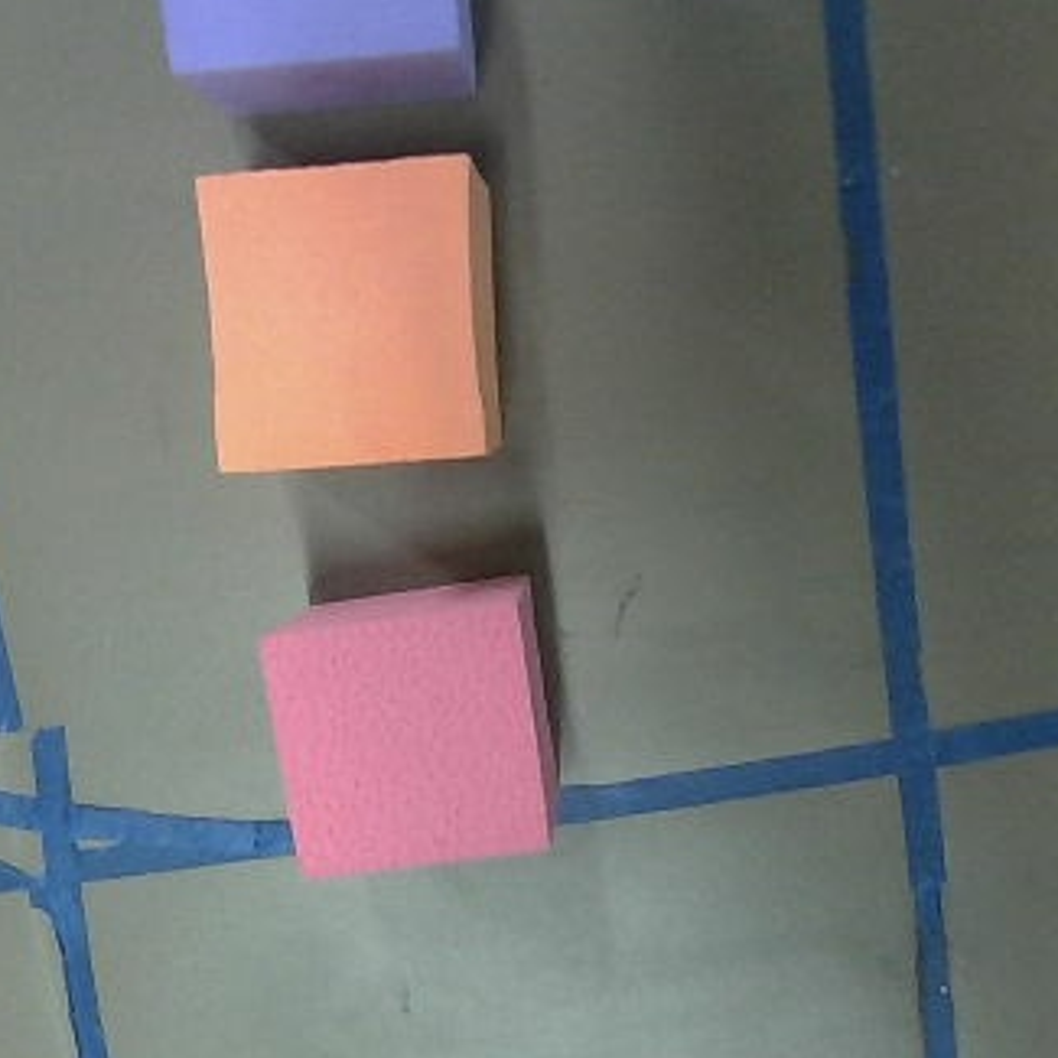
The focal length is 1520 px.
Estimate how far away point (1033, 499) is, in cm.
38.5
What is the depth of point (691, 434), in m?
0.385
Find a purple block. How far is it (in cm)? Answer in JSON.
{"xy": [265, 37], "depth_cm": 30.9}
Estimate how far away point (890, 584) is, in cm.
39.2
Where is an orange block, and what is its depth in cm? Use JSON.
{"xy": [349, 271], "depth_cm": 32.0}
